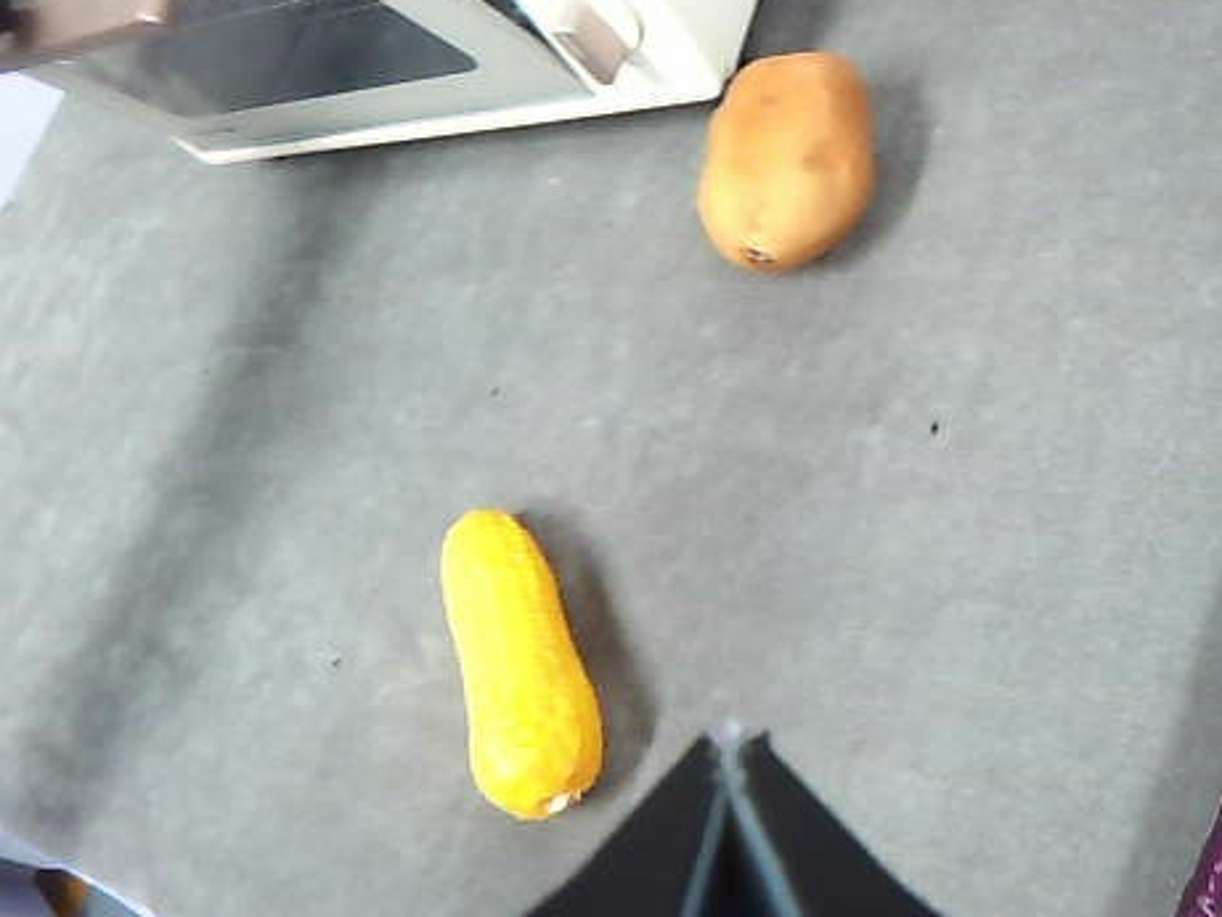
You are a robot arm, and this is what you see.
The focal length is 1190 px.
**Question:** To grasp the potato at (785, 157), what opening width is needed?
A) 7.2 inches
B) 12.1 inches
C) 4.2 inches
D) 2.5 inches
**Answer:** D) 2.5 inches

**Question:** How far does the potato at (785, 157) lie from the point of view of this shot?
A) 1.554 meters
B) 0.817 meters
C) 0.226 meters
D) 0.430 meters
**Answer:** D) 0.430 meters

